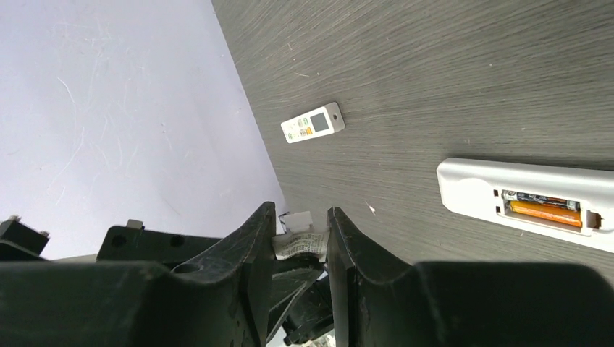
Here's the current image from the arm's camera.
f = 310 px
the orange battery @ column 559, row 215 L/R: Right
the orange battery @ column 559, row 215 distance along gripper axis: 2.4cm
